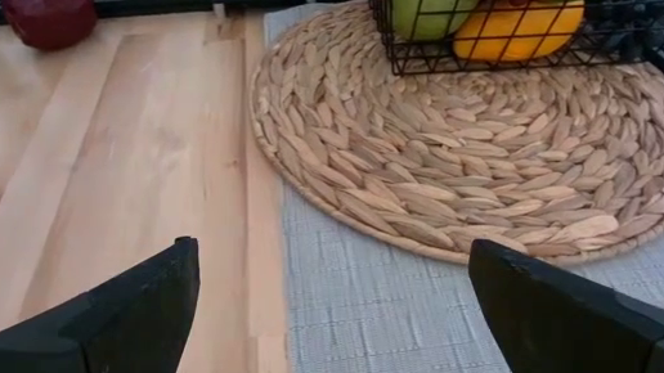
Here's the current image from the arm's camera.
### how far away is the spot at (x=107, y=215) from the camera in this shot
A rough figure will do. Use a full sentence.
The picture puts the spot at (x=107, y=215) at a depth of 29 centimeters.

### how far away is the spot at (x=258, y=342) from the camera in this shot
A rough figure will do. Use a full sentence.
The picture puts the spot at (x=258, y=342) at a depth of 23 centimeters.

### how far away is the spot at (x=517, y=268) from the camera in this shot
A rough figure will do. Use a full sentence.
The picture puts the spot at (x=517, y=268) at a depth of 9 centimeters.

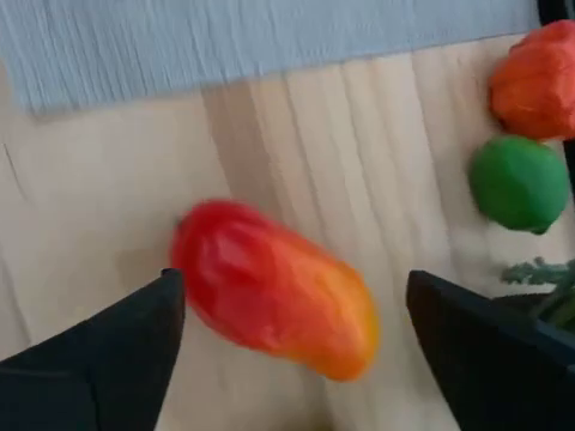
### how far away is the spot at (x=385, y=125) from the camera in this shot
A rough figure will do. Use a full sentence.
The picture puts the spot at (x=385, y=125) at a depth of 25 centimeters.

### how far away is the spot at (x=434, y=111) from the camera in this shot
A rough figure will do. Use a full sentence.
The picture puts the spot at (x=434, y=111) at a depth of 27 centimeters.

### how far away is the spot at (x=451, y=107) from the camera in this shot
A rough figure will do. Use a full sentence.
The picture puts the spot at (x=451, y=107) at a depth of 27 centimeters.

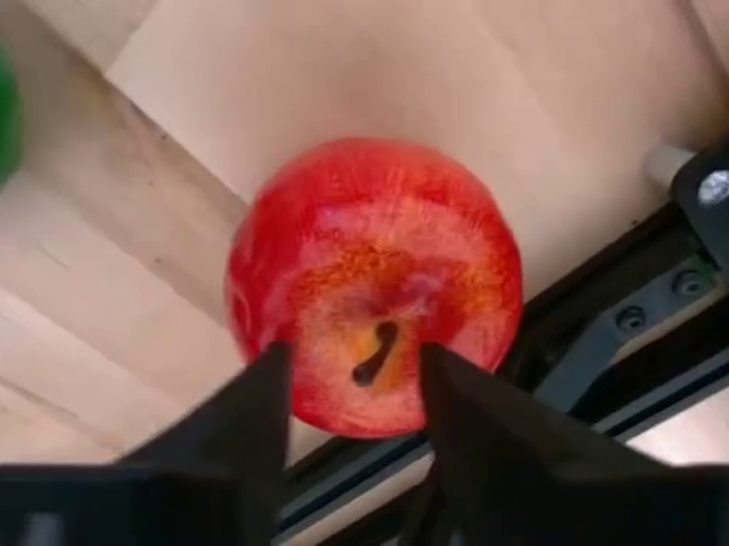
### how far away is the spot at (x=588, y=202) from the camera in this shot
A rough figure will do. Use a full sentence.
The picture puts the spot at (x=588, y=202) at a depth of 17 centimeters.

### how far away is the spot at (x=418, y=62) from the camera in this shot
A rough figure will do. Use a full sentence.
The picture puts the spot at (x=418, y=62) at a depth of 15 centimeters.

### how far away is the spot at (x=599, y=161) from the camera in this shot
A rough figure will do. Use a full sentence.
The picture puts the spot at (x=599, y=161) at a depth of 17 centimeters.

